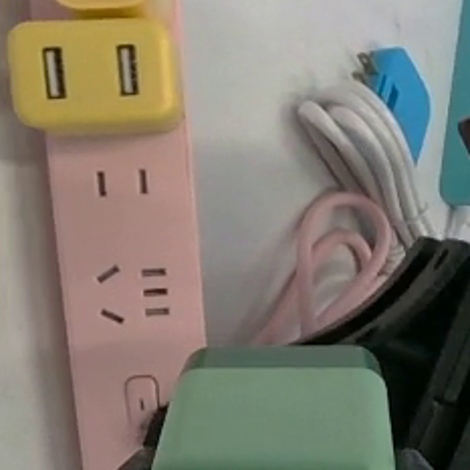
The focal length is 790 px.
(1) Please work out how wide the yellow USB cube located at <85, 73> is. Round it.
Solution: The estimated width of the yellow USB cube located at <85, 73> is 0.03 m.
(2) I need the length of the yellow USB cube located at <85, 73>. Round it.
Solution: The object referred to as the yellow USB cube located at <85, 73> is roughly 0.04 m long.
(3) what depth is the yellow USB cube located at <85, 73> at
Round it.
Solution: The yellow USB cube located at <85, 73> sits 0.19 m from the camera.
(4) How much distance separates the camera from the pink power strip? Round it.
Solution: From where the picture was taken, the pink power strip is about 0.24 m away.
